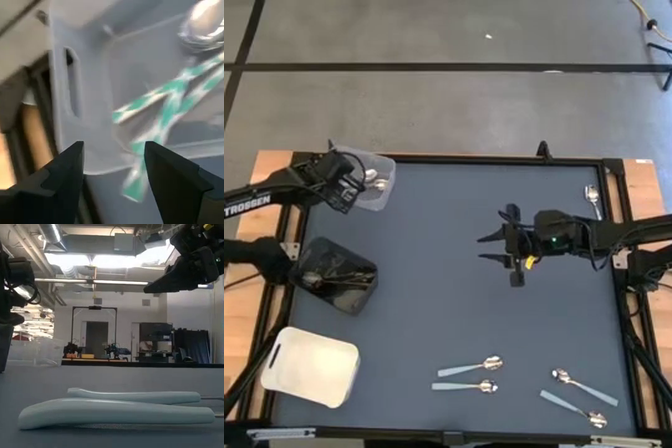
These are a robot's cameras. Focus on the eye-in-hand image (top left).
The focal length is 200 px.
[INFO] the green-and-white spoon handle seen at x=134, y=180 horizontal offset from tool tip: 2.5 centimetres right
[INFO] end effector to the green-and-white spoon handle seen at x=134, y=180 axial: 5.5 centimetres
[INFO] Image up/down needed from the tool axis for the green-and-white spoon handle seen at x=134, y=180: Down
